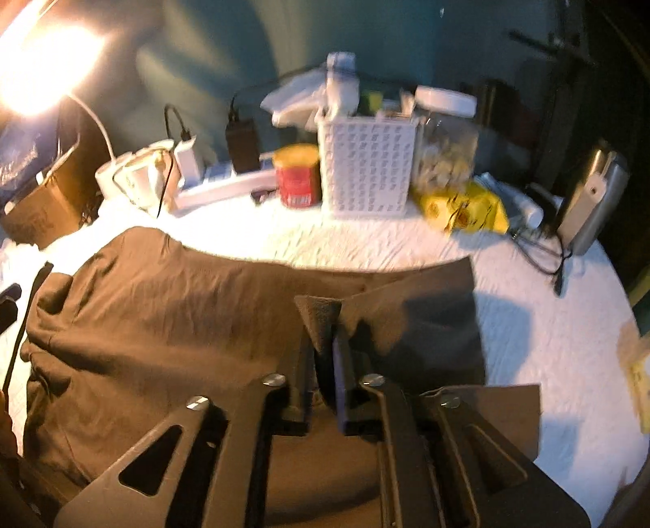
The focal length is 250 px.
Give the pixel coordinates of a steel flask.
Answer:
(597,195)

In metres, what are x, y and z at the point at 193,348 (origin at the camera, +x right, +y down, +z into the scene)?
(-0.102, 0.066, 0.173)

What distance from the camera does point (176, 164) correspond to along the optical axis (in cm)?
28.6

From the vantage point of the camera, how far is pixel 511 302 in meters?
0.19

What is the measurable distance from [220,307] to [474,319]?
0.614ft

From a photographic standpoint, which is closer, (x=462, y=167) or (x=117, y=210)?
(x=462, y=167)

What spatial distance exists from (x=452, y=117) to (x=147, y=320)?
13.51 inches

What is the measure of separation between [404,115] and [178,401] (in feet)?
1.06

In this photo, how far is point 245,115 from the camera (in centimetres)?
27.2

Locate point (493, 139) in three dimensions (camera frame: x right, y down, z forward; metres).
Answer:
(0.345, -0.252, 0.371)

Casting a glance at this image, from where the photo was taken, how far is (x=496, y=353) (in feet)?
0.52

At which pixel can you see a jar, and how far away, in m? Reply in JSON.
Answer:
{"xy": [445, 138], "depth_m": 0.204}

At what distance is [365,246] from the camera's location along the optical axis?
9.81 inches

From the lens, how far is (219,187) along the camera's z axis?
304mm

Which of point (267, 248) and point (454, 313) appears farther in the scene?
point (267, 248)

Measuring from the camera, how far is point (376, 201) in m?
0.26

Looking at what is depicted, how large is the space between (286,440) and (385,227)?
22.3 cm

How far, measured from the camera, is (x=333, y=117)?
0.20m

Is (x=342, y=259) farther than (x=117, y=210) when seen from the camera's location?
No
